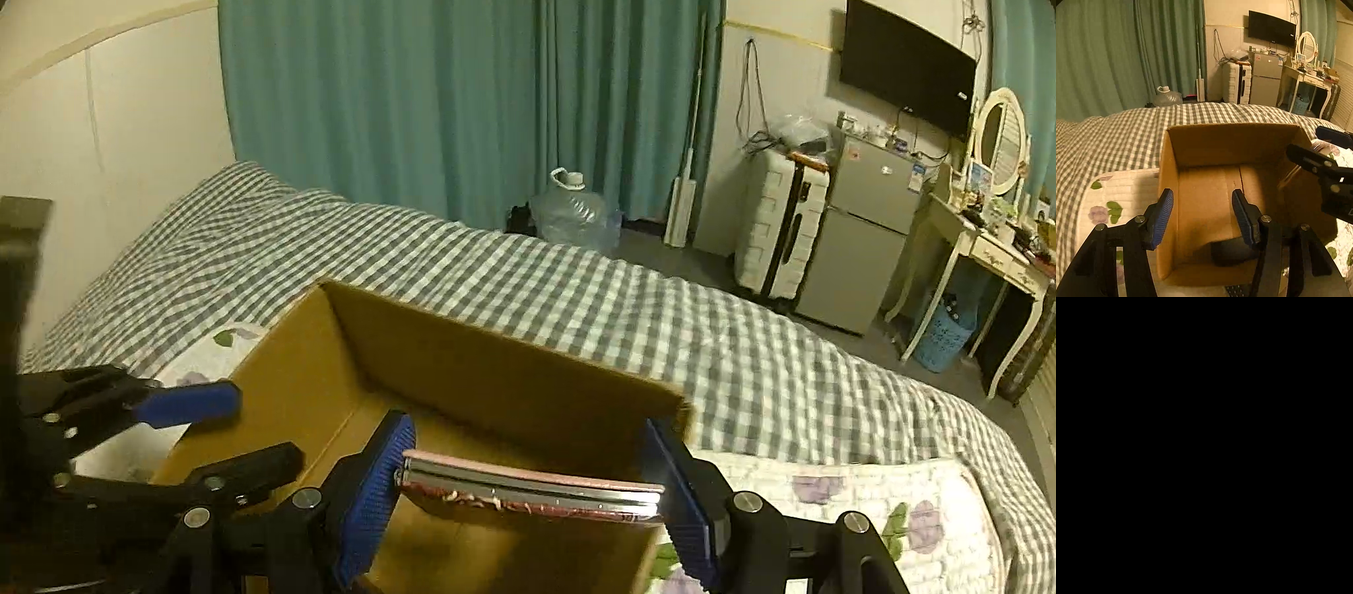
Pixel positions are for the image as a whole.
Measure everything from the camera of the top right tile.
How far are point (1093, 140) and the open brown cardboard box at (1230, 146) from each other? 38.2 centimeters.
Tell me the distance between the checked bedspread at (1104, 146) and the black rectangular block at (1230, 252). 35.8 centimeters.
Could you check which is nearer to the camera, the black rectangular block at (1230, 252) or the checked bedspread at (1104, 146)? The black rectangular block.
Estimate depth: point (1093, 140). 32.0 centimeters.
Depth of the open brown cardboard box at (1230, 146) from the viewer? 22.2 centimeters.
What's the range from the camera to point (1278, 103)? 193.3 centimeters.
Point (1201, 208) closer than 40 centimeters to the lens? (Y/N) Y.
